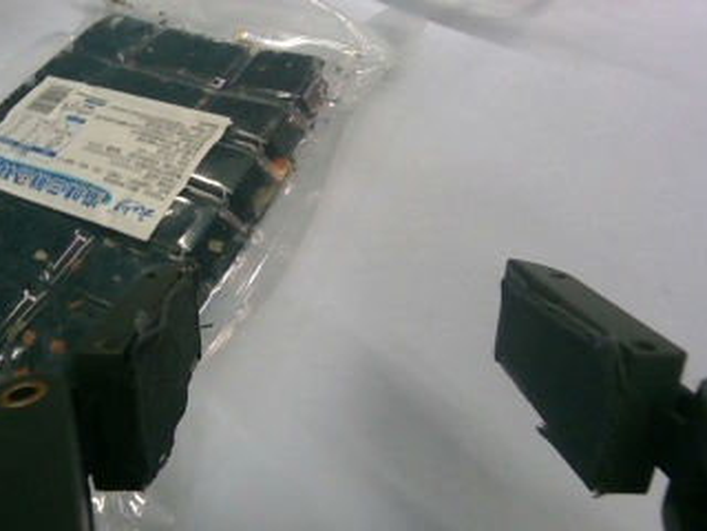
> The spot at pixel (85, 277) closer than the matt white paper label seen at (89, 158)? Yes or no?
Yes.
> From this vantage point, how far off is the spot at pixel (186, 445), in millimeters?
144 millimeters.
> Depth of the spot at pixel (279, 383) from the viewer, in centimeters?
Close to 15.4 centimeters.
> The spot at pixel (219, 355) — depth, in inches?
Estimated at 6.3 inches.
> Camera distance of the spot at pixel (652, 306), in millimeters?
About 165 millimeters from the camera.
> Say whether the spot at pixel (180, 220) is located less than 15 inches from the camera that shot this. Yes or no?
Yes.
